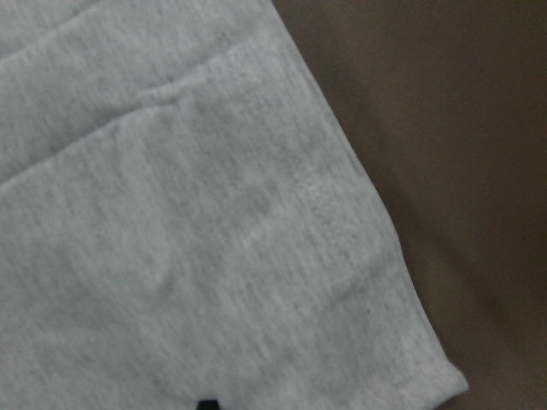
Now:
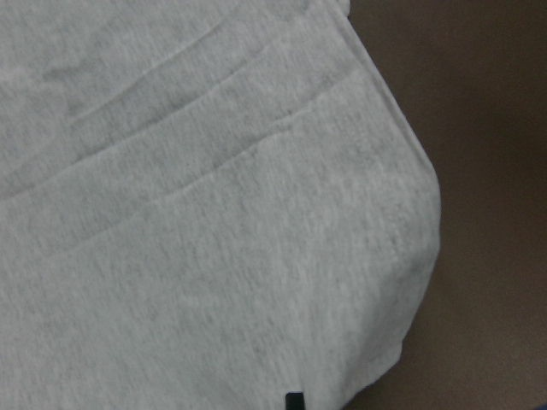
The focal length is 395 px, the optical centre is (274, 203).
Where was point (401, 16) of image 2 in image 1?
out of view
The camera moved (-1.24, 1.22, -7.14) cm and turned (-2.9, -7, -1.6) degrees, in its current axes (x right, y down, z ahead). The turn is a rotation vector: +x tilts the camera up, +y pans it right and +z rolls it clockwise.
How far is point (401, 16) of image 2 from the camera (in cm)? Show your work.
Same point in image 1: out of view, so can't triangulate
Depth by eye ≈ 20.3 cm
